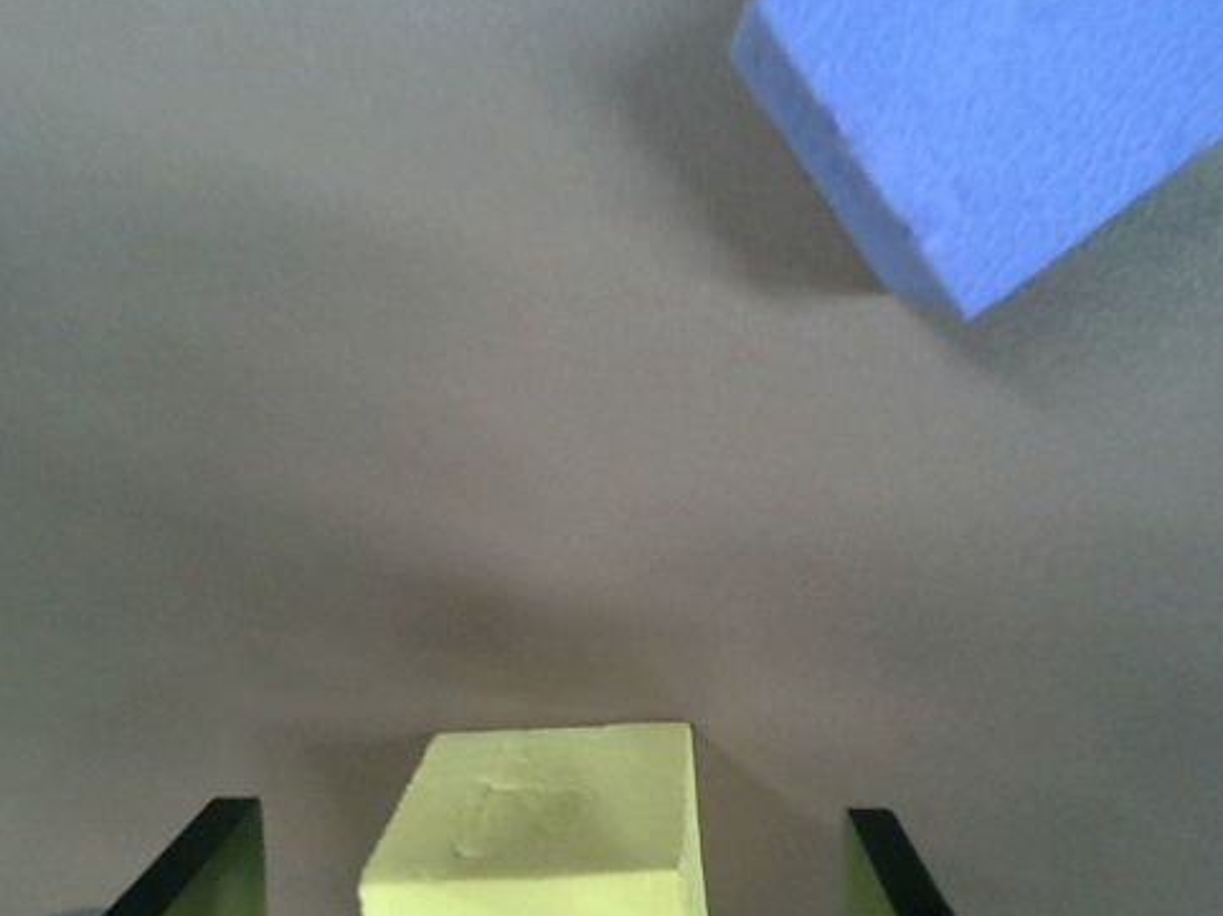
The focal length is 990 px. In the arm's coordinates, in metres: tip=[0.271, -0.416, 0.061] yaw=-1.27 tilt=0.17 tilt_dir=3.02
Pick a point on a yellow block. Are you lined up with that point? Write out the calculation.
Yellow block: at (541, 904)
Where the gripper would land: (593, 677)
Offset right in the picture ≈ -0.003 m
Offset up in the picture ≈ -0.010 m
Picture right, in the arm's axes = (cos(yaw), sin(yaw)) = (cos(-1.27), sin(-1.27)) = (0.296, -0.955)
Picture up, in the arm's axes = (-sin(yaw), cos(yaw)) = (0.955, 0.296)
Move = offset right × picture right + offset up × picture up = -0.003 × (0.296, -0.955) + (-0.010) × (0.955, 0.296) = (-0.010, 0.000) m
Goal = tip + move = (0.271, -0.416) + (-0.010, 0.000) = (0.261, -0.416) m
Length of the move = √((-0.010)² + 0.000²) = 0.010 m
Lined up (within 0.02 m)? 0.010 < 0.02, so yes
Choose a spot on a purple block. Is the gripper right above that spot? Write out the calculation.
Purple block: at (1028, 69)
Where the gripper would land: (593, 677)
Offset right in the picture ≈ 0.070 m
Offset up in the picture ≈ 0.123 m
Picture right, in the arm's axes = (cos(yaw), sin(yaw)) = (cos(-1.27), sin(-1.27)) = (0.296, -0.955)
Picture up, in the arm's axes = (-sin(yaw), cos(yaw)) = (0.955, 0.296)
Move = offset right × picture right + offset up × picture up = 0.070 × (0.296, -0.955) + 0.123 × (0.955, 0.296) = (0.138, -0.030) m
Goal = tip + move = (0.271, -0.416) + (0.138, -0.030) = (0.409, -0.446) m
Length of the move = √(0.138² + (-0.030)²) = 0.141 m
Lined up (within 0.02 m)? 0.141 ≥ 0.02, so no
